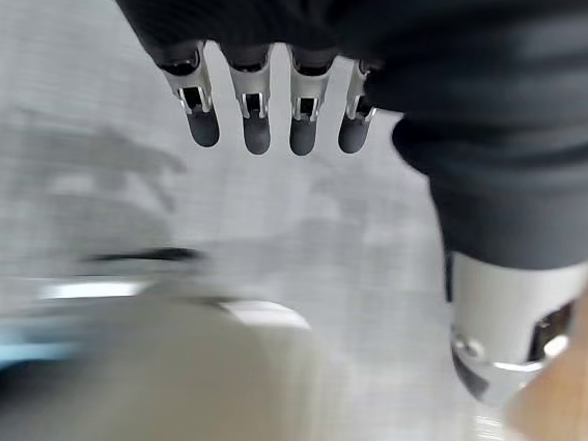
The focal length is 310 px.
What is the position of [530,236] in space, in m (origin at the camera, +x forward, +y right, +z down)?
(0.084, 0.064, 0.004)

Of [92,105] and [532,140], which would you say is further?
[92,105]

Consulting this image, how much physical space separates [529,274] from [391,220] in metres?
0.553

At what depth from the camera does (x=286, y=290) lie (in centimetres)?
54.6

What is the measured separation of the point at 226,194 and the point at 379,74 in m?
0.487

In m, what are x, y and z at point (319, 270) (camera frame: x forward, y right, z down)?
(0.572, 0.048, 0.091)

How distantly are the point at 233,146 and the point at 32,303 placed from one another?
0.371 metres

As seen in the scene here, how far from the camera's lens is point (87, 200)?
0.467 metres

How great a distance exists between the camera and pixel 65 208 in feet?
1.498

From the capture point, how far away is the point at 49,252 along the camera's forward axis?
0.441m

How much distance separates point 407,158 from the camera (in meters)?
0.089

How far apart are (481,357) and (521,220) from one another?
0.074m

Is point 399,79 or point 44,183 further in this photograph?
point 44,183

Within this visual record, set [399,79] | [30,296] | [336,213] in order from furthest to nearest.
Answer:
1. [336,213]
2. [30,296]
3. [399,79]

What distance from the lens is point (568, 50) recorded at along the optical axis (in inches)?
1.90

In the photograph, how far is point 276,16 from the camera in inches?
2.55

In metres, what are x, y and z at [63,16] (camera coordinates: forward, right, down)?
(0.488, -0.358, -0.317)

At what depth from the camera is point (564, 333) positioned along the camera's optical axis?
0.114 meters

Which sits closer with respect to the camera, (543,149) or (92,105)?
(543,149)

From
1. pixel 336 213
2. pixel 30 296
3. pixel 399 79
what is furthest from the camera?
pixel 336 213

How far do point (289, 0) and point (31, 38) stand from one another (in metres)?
0.615

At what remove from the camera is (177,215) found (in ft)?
1.659

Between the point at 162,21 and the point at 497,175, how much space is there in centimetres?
8.7
